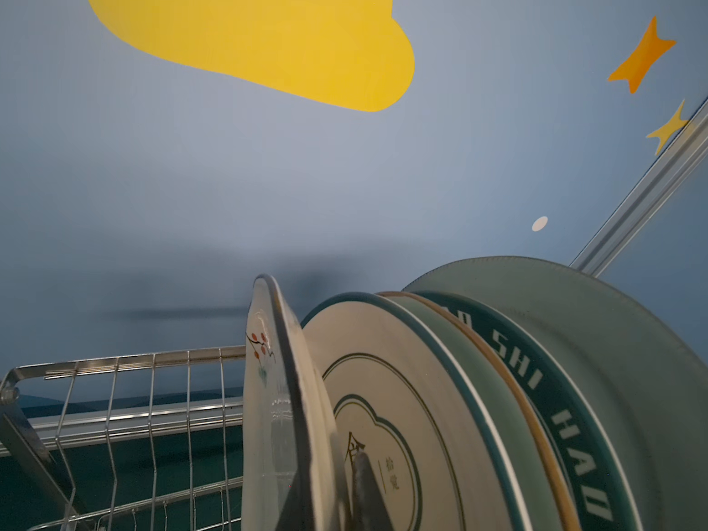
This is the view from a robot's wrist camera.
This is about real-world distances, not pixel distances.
Measured point to point, the spot at pixel (352, 150) and the spot at pixel (496, 92) are 6.1in apart.
Seen from the camera, of the spot at pixel (569, 252) and the spot at pixel (248, 111) the further one is the spot at pixel (569, 252).
From where the picture was taken, the spot at pixel (82, 245) is about 10.9in away.
The distance between the lens and the spot at pixel (102, 192) is 10.2in.
The spot at pixel (496, 92) is at a depth of 13.1in.
The spot at pixel (248, 111) and the spot at pixel (302, 108) are 1.9in apart.
